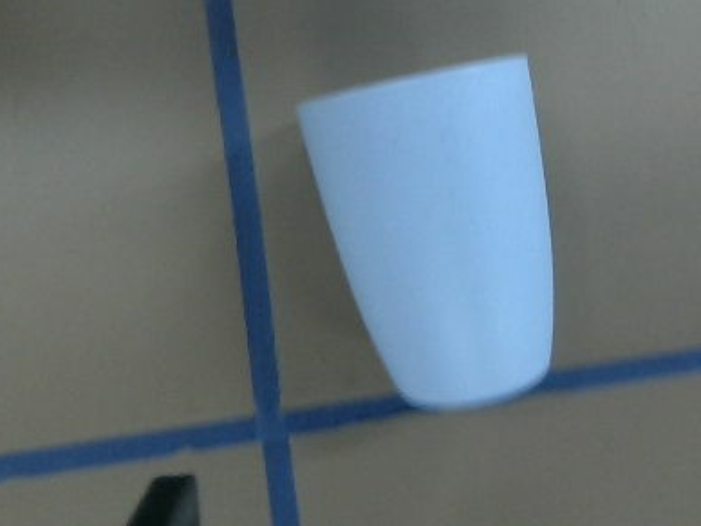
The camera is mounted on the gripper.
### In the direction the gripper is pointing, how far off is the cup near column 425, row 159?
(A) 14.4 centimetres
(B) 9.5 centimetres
(B)

